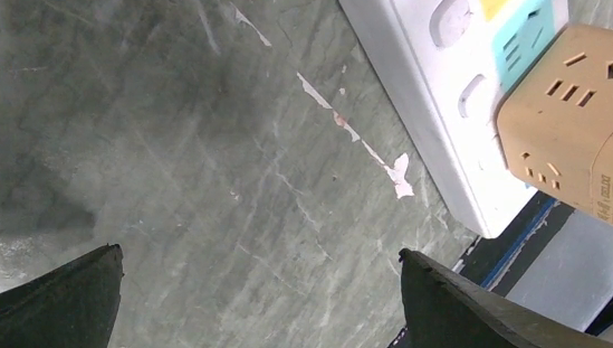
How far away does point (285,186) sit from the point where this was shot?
19.8cm
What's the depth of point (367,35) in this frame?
17.3cm
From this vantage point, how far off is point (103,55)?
13.1cm
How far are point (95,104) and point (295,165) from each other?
8.4cm
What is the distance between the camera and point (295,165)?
19.6cm
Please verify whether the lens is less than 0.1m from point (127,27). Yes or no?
no
